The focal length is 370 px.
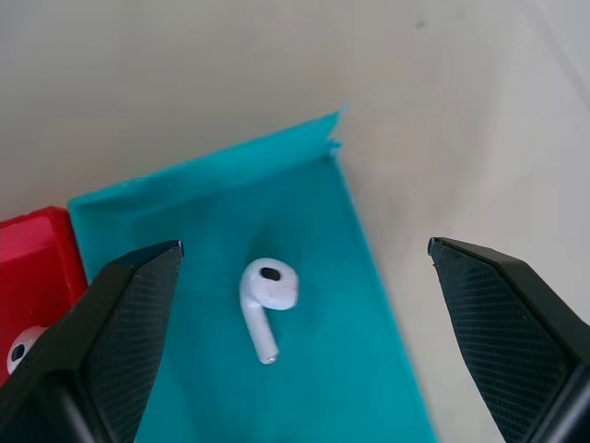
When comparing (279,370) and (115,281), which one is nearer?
(115,281)

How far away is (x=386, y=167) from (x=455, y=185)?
0.112 ft

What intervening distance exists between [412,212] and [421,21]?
9.9 centimetres

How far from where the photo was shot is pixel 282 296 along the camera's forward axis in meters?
0.150

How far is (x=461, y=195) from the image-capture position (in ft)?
0.558

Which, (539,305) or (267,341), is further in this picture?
(267,341)

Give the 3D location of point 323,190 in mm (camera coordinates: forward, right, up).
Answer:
(169, 15, 14)

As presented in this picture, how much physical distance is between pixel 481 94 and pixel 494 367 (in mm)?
149

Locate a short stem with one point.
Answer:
[259, 333]

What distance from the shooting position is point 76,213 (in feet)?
0.463

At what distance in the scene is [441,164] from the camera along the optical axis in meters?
0.173

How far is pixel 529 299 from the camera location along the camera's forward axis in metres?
0.066

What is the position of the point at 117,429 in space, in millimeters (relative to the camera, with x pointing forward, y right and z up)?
(64, -31, -37)

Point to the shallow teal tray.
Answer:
(222, 232)

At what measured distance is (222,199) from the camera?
168 mm

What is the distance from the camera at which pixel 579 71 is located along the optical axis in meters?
0.178

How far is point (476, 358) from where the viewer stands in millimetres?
80

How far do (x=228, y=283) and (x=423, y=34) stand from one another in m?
0.156
